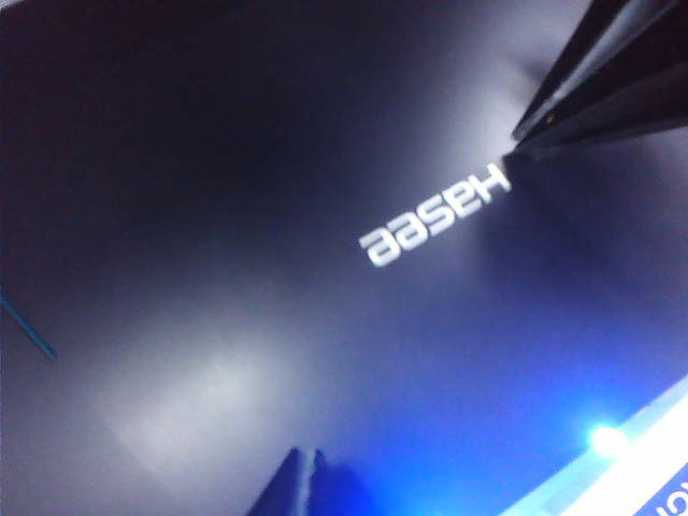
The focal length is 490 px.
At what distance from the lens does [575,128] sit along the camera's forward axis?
0.120 metres

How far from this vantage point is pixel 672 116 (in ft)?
0.332

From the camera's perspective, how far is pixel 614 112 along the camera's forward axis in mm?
112

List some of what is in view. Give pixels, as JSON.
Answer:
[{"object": "white Hasee logo", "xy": [435, 218]}]

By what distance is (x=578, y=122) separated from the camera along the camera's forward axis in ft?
0.391
